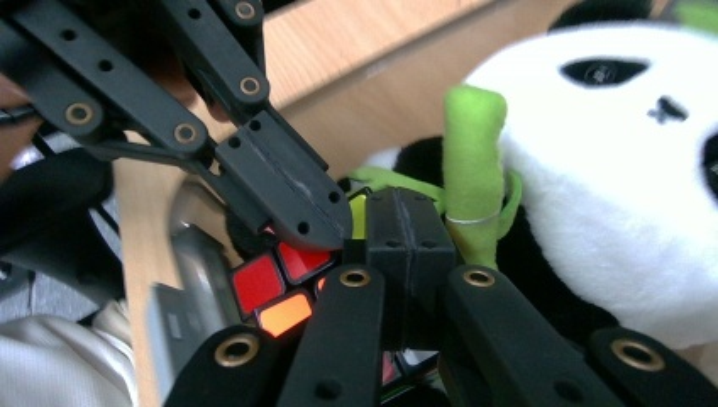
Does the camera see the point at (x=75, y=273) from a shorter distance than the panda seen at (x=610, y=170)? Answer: no
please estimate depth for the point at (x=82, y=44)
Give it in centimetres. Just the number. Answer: 9.7
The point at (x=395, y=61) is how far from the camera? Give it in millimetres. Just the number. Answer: 368
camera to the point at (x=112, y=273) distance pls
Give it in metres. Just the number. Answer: 0.512
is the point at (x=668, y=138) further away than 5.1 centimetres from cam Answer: yes
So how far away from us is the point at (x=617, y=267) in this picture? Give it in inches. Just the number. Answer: 4.7
